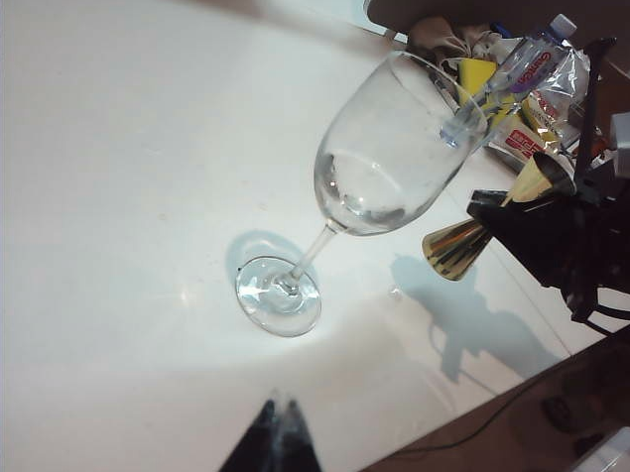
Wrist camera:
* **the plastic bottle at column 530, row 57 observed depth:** 60 centimeters
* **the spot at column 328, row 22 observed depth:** 83 centimeters
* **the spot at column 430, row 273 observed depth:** 49 centimeters
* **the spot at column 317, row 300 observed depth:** 38 centimeters
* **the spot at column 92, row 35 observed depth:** 46 centimeters
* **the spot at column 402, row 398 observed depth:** 36 centimeters
